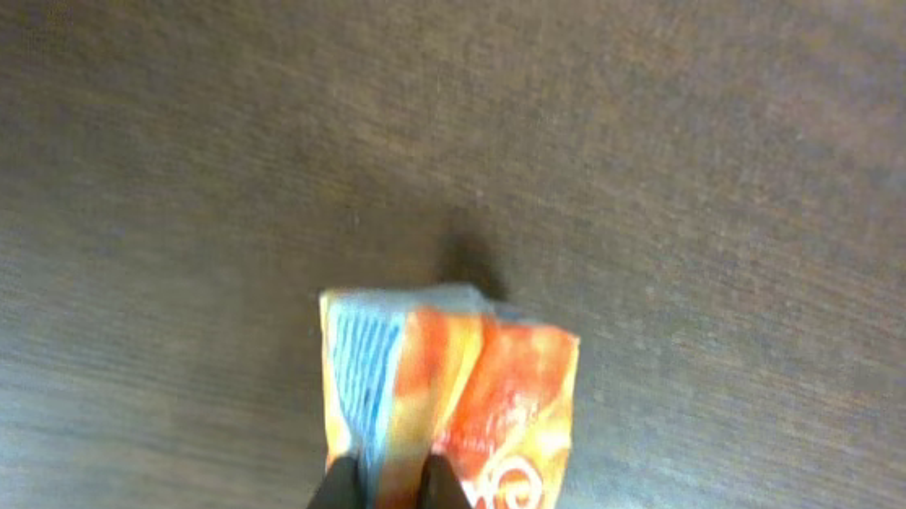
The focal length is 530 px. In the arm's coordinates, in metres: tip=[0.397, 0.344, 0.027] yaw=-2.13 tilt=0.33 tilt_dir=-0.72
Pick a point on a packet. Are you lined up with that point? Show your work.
Packet: at (448, 373)
Where the gripper would land: (379, 484)
Error right in the picture ≈ 0.011 m
Error up in the picture ≈ 0.021 m
Picture right, in the arm's axes = (cos(yaw), sin(yaw)) = (cos(-2.13), sin(-2.13)) = (-0.531, -0.848)
Picture up, in the arm's axes = (-sin(yaw), cos(yaw)) = (0.848, -0.531)
Move = error right × picture right + error up × picture up = 0.011 × (-0.531, -0.848) + 0.021 × (0.848, -0.531) = (0.012, -0.020) m
Goal = tip + move = (0.397, 0.344) + (0.012, -0.020) = (0.409, 0.324) m
Length of the move = √(0.012² + (-0.020)²) = 0.023 m
Lined up (within 0.02 m)? 0.023 ≥ 0.02, so no
